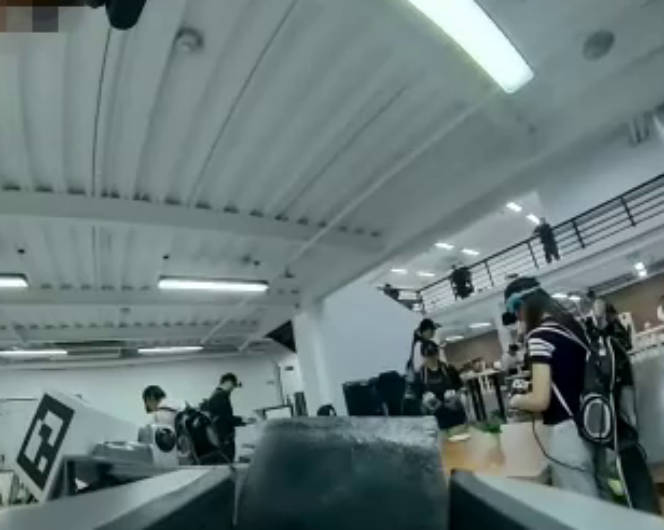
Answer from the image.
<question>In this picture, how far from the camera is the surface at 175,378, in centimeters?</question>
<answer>Around 529.2 centimeters.</answer>
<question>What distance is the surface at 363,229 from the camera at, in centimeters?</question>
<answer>I'd say 371.1 centimeters.</answer>
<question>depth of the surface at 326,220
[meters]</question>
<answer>Close to 3.318 meters.</answer>
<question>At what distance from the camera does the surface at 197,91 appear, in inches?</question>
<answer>I'd estimate 66.9 inches.</answer>
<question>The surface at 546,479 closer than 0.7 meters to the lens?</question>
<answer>nope</answer>
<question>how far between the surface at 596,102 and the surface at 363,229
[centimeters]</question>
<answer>It comes to 255.6 centimeters.</answer>
